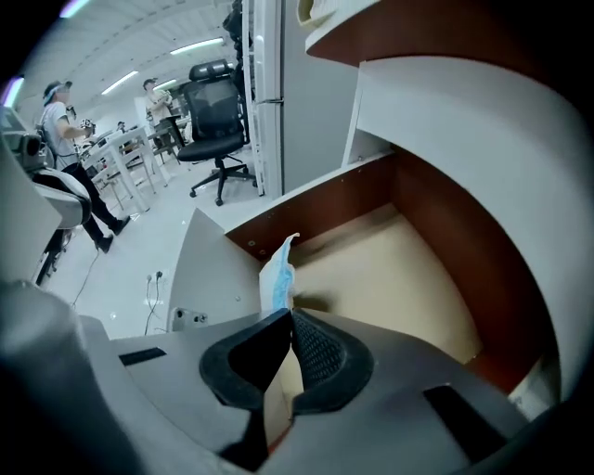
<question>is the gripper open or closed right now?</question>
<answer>the gripper's jaws are closed together at the tips.</answer>
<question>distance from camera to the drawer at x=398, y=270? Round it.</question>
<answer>16 cm from the camera.</answer>
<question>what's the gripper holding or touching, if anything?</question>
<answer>it's got a thin, flat blue and white item at its tips.</answer>
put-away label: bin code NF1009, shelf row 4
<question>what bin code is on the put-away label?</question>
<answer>bin code NF1009</answer>
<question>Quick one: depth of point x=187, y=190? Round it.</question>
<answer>126 cm or so.</answer>
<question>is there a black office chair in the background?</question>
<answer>yes, there's a black office chair on wheels in the background.</answer>
